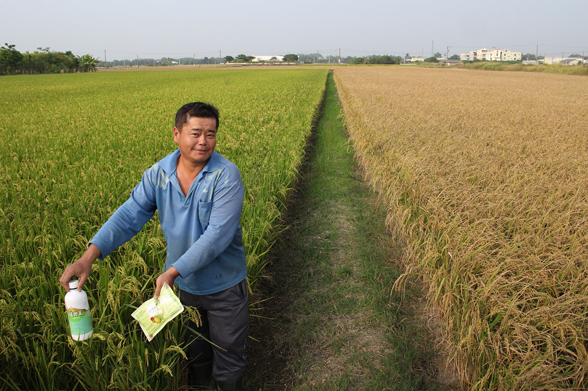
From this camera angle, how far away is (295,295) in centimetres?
284

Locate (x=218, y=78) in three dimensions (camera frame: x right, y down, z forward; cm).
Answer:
(-484, -756, 2509)

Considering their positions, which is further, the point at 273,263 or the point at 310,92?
the point at 310,92

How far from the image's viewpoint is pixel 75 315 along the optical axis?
1.44 metres

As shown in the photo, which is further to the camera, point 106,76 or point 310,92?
point 106,76

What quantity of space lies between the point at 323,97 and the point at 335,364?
49.0 ft

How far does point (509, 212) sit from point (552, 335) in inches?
48.9

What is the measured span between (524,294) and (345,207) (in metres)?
2.80

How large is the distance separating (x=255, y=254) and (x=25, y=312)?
1333mm

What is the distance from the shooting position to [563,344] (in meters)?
1.52

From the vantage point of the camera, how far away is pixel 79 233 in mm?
2498

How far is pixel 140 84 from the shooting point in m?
19.9

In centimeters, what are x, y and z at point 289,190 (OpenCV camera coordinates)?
(-5, -6, 447)

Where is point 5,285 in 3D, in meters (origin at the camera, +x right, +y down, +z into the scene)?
(-1.37, 0.43, 1.85)

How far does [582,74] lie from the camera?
94.3 ft

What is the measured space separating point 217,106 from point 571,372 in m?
8.63

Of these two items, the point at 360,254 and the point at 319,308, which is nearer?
the point at 319,308

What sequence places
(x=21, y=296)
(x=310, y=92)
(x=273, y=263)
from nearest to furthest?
(x=21, y=296)
(x=273, y=263)
(x=310, y=92)

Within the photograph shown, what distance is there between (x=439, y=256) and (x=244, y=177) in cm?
212

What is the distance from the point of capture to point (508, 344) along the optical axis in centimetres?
152

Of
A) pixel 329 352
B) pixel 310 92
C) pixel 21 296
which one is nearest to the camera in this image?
pixel 21 296

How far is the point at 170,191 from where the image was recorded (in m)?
1.73

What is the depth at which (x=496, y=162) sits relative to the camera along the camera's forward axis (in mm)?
3758
